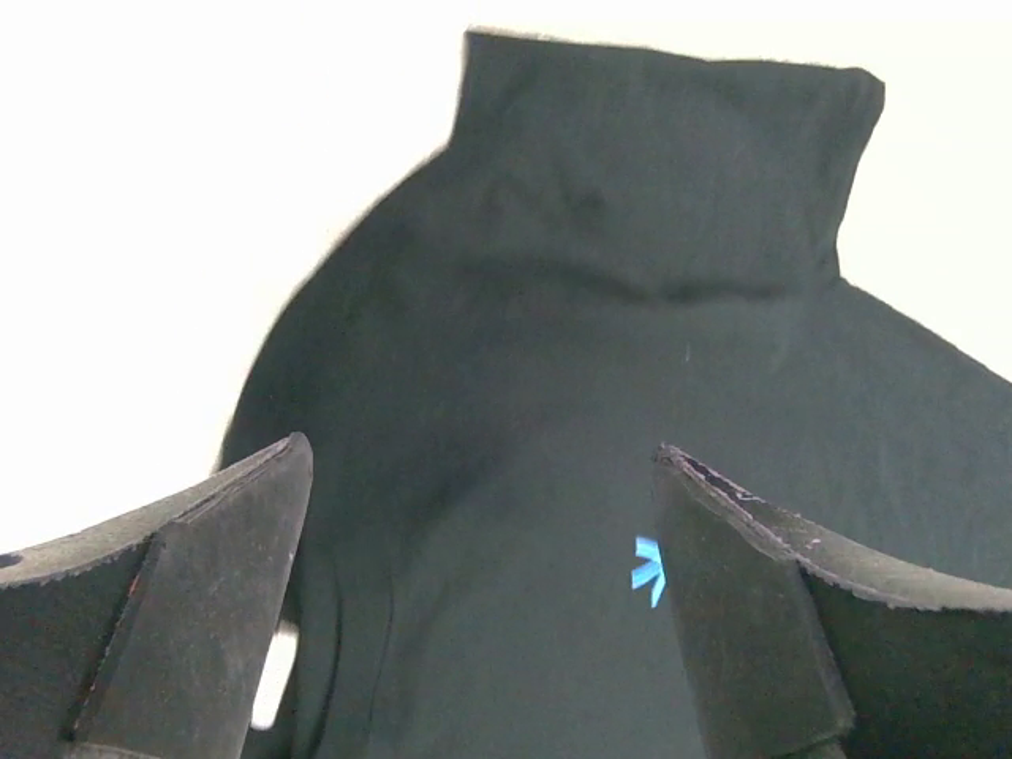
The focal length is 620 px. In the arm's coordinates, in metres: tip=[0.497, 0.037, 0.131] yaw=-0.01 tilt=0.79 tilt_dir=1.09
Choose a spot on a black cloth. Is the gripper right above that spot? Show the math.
Black cloth: at (603, 280)
Where the gripper would land: (373, 376)
Gap right in the image ~ 0.106 m
Gap up in the image ~ 0.039 m
Image right, in the arm's axes = (cos(yaw), sin(yaw)) = (cos(-0.01), sin(-0.01)) = (1.000, -0.010)
Image up, in the arm's axes = (-sin(yaw), cos(yaw)) = (0.010, 1.000)
Move = gap right * image right + gap up * image up = 0.106 * (1.000, -0.010) + 0.039 * (0.010, 1.000) = (0.106, 0.038) m
New position = tip + move = (0.497, 0.037) + (0.106, 0.038) = (0.603, 0.075) m
Distance to move = sqrt(0.106**2 + 0.038**2) = 0.113 m
Lined up (within 0.02 m)? 0.113 >= 0.02, so no
